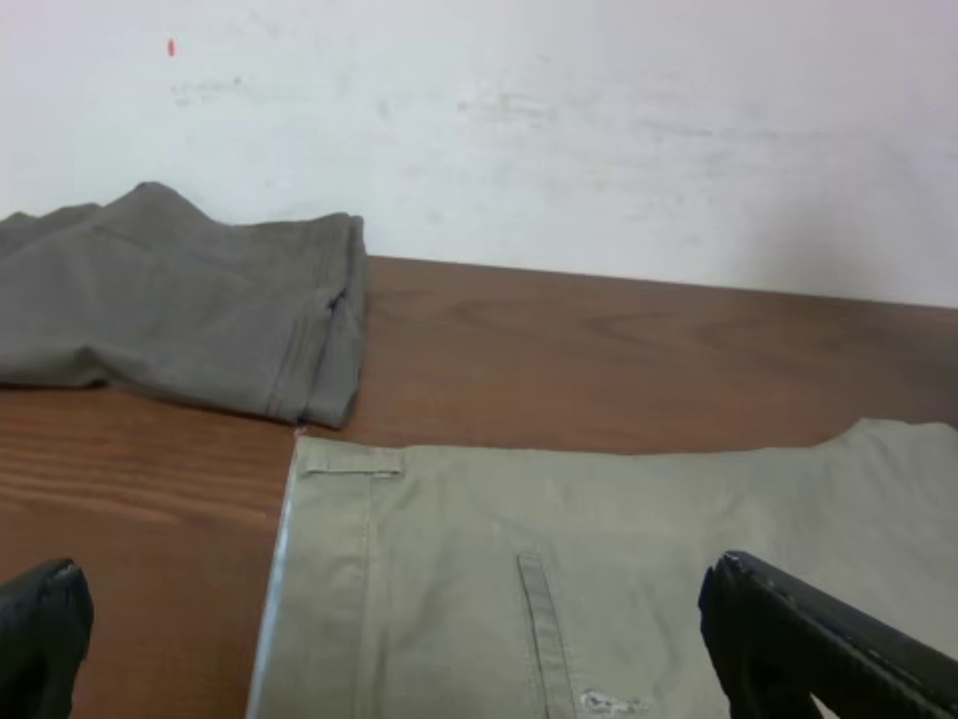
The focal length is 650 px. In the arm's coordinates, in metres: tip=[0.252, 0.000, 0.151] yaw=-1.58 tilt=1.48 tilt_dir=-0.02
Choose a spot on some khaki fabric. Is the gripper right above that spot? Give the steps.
Khaki fabric: pixel (487, 570)
Spot straight below the gripper: below the picture
Gap right in the picture ≈ 0.061 m
Gap up in the picture ≈ 0.147 m
Picture right, in the arm's axes = (cos(yaw), sin(yaw)) = (cos(-1.58), sin(-1.58)) = (-0.009, -1.000)
Picture up, in the arm's axes = (-sin(yaw), cos(yaw)) = (1.000, -0.009)
Move = gap right × picture right + gap up × picture up = 0.061 × (-0.009, -1.000) + 0.147 × (1.000, -0.009) = (0.146, -0.062) m
Target = tip + move = (0.252, 0.000) + (0.146, -0.062) = (0.398, -0.062) m
Distance to move = √(0.146² + (-0.062)²) = 0.159 m
Lined up (within 0.02 m)? 0.159 ≥ 0.02, so no
